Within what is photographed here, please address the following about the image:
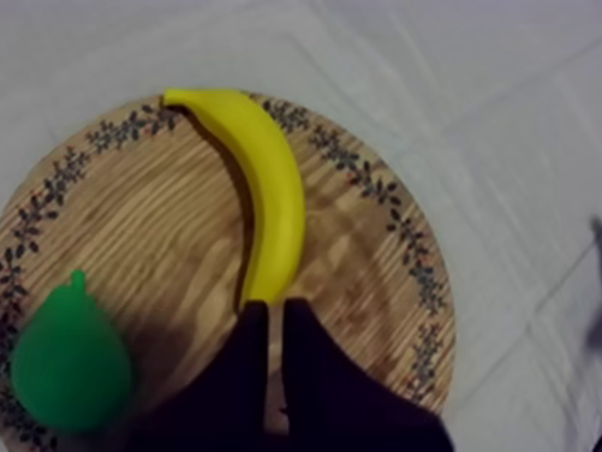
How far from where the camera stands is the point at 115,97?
32.1 centimetres

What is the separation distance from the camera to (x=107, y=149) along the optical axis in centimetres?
29.5

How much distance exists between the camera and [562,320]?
1.220ft

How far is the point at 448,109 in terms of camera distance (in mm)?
399

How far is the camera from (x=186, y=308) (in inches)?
11.49

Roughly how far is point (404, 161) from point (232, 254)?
15.9cm

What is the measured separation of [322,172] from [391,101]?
4.15 inches

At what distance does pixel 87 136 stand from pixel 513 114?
386 mm

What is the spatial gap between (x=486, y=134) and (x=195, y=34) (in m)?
0.273

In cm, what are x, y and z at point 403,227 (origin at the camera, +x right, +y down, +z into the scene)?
(7.5, 0.1, 33.7)

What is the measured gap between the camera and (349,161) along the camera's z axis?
338 mm

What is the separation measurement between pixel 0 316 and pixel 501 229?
391 millimetres

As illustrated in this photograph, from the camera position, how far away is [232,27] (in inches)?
14.47

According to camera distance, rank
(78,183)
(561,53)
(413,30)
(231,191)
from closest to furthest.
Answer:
1. (78,183)
2. (231,191)
3. (413,30)
4. (561,53)

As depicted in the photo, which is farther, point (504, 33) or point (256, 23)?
point (504, 33)

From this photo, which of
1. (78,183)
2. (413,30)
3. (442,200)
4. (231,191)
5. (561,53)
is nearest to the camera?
(78,183)

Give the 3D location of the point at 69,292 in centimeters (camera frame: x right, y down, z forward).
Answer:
(-14.2, 4.1, 25.9)

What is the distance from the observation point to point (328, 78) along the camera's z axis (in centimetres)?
37.5

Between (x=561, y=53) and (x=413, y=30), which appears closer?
(x=413, y=30)

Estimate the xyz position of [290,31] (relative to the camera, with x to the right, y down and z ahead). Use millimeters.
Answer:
(-8, -169, 381)

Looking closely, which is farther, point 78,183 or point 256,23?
point 256,23

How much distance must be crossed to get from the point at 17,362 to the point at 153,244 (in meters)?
0.119

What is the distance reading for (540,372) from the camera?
35.1 cm
